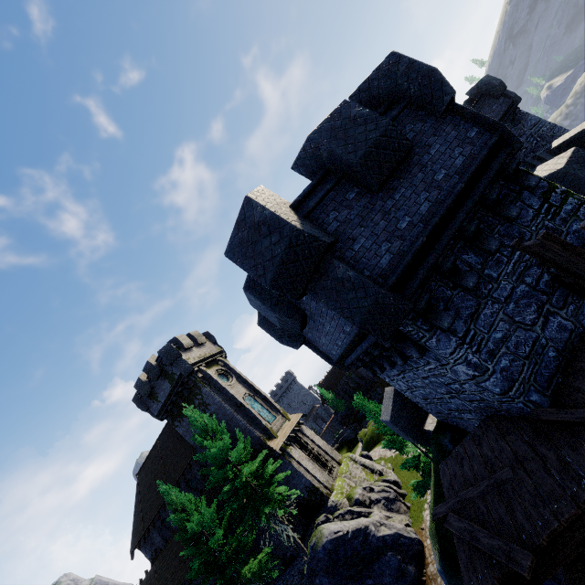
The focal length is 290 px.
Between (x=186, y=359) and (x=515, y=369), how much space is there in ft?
91.5

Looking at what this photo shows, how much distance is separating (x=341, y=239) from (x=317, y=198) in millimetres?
1014

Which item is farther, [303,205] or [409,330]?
[303,205]

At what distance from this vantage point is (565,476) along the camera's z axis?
3.86 metres

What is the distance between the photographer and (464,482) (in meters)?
5.57

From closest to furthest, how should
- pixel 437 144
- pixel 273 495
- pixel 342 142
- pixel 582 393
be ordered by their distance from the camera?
pixel 582 393 < pixel 342 142 < pixel 437 144 < pixel 273 495

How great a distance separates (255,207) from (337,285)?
210 cm

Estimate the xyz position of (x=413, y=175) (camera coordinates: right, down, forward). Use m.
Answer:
(2.55, -2.45, 6.16)

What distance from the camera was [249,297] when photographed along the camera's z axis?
8.12 metres

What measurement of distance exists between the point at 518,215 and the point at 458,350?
3250 mm

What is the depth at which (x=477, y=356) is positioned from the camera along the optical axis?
207 inches

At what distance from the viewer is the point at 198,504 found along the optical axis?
21.9 meters

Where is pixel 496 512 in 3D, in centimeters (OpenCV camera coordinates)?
(312, 336, 446)

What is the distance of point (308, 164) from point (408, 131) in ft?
7.80

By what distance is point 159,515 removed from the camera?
1177 inches

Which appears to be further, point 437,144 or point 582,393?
point 437,144

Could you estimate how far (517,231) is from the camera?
6.14 meters

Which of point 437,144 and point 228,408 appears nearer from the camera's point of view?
point 437,144

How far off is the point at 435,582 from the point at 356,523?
5259 millimetres

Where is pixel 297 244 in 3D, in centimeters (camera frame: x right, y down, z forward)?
(9, -87, 527)

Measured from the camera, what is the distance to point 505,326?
17.8 ft

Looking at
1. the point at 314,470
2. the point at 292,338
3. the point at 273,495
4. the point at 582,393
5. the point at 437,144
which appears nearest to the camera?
the point at 582,393

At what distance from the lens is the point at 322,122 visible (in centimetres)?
609
